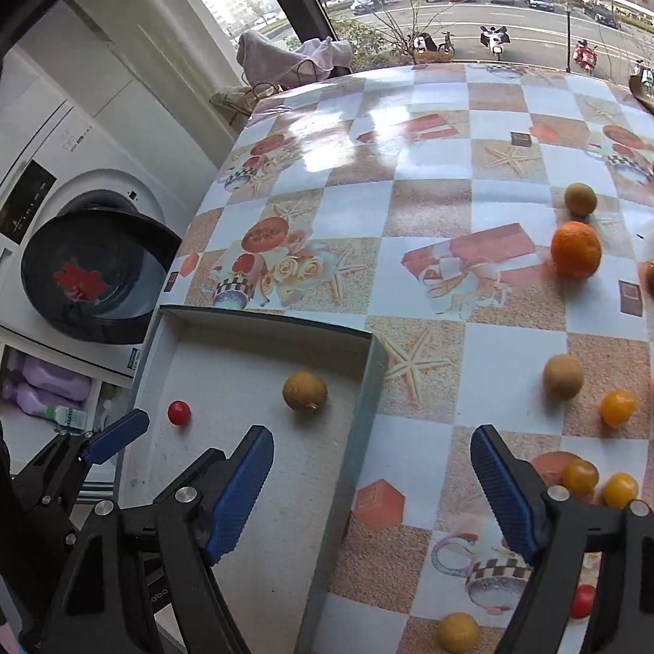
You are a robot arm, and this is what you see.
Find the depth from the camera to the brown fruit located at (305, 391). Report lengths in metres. 0.180 meters.
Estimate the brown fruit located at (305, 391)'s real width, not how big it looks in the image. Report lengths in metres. 0.028 meters.
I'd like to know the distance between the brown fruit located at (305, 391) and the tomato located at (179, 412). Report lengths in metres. 0.121 meters.
